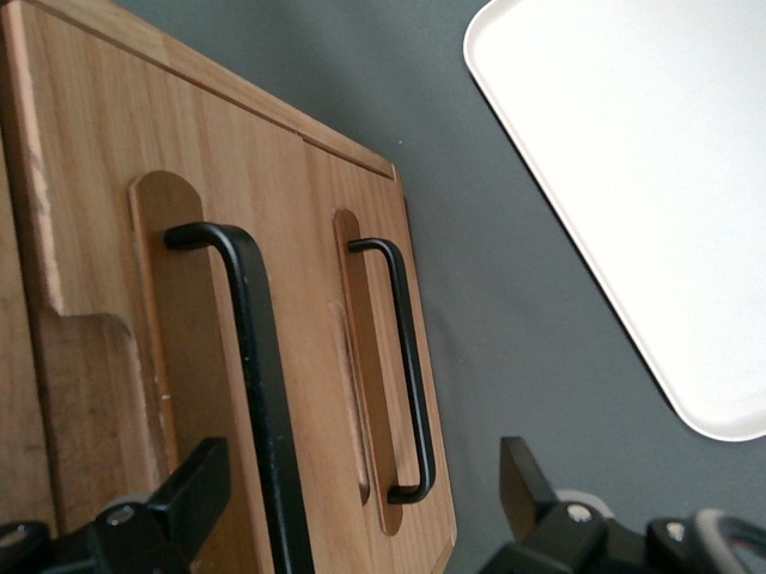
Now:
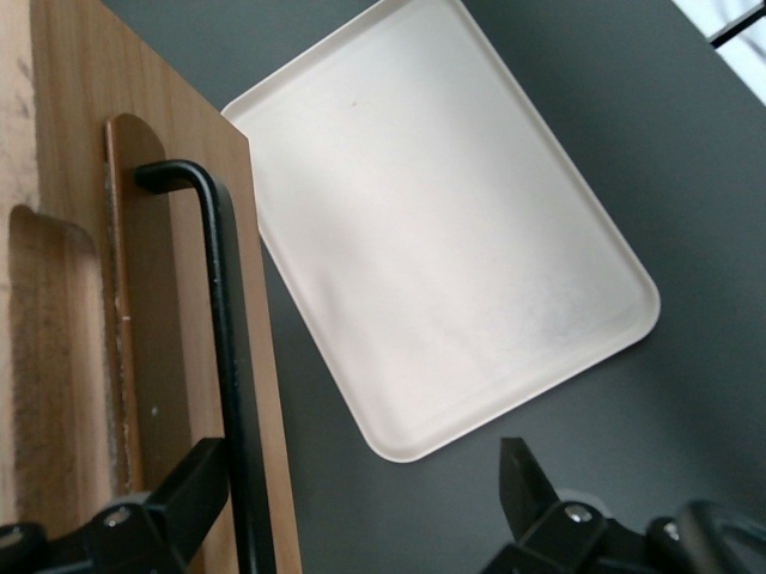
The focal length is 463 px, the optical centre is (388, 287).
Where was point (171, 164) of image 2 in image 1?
moved
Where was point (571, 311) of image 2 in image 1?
out of view
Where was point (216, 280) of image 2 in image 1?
moved
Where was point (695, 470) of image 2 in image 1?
out of view
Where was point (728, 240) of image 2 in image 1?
out of view
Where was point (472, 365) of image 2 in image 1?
out of view
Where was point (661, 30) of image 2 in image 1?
out of view
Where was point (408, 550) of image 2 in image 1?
hidden
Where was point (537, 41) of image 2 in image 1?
out of view
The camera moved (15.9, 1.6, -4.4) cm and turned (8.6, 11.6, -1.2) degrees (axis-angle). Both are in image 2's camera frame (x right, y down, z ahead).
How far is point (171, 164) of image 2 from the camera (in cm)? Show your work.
Same point in image 1: it moved, so can't triangulate
Estimated depth ≈ 16.5 cm
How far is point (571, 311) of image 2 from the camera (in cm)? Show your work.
Same point in image 1: out of view, so can't triangulate
Estimated depth ≈ 38.3 cm
